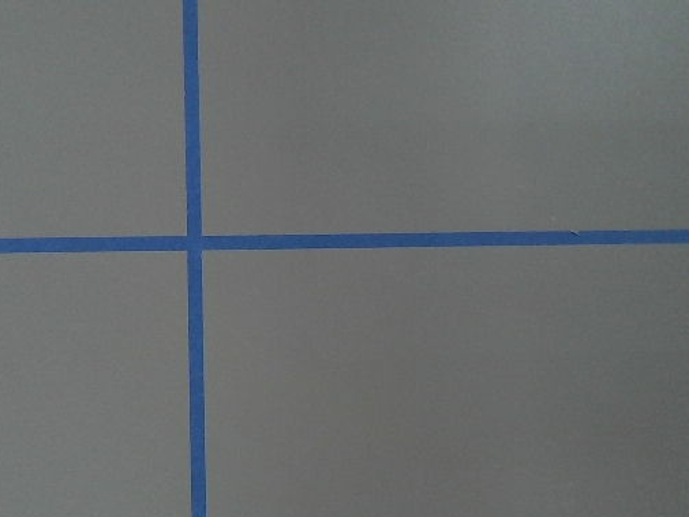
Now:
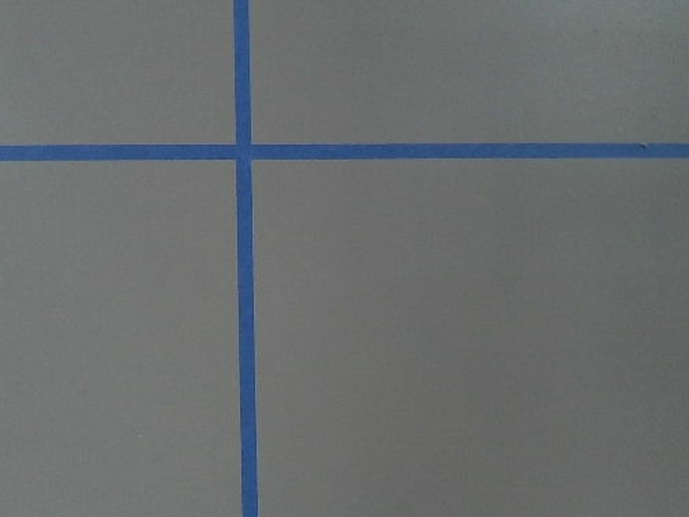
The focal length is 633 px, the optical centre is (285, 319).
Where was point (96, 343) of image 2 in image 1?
[55, 425]
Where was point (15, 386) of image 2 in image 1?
out of view
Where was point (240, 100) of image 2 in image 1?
[191, 194]
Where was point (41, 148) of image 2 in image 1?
[1, 241]
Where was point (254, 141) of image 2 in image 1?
[204, 233]
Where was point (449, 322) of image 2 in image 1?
[388, 402]
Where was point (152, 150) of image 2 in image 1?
[107, 242]
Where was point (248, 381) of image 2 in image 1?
[200, 460]
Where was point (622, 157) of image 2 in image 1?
[553, 244]
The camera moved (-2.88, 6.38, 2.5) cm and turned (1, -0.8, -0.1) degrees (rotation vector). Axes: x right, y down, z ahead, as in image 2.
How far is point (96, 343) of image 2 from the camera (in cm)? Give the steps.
Match in image 1: (55, 425)
Lens distortion: small
Corrected for the turn = (55, 425) rotated by (-1, 0.8, 0.1) degrees = (64, 435)
Parallax in y = 435 − 343 = 92 px
Pixels from centre = 435 − 319 = 116 px
Depth = (focal length × move down − pixels from centre × move ahead) ÷ parallax = (633 × 6.38 − 116 × 2.5) ÷ 92 = (4038.54 − 290) ÷ 92 = 3748.54 ÷ 92 = 40.7 cm
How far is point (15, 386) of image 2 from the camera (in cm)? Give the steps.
Match in image 1: out of view, so can't triangulate
Depth ≈ 39.7 cm
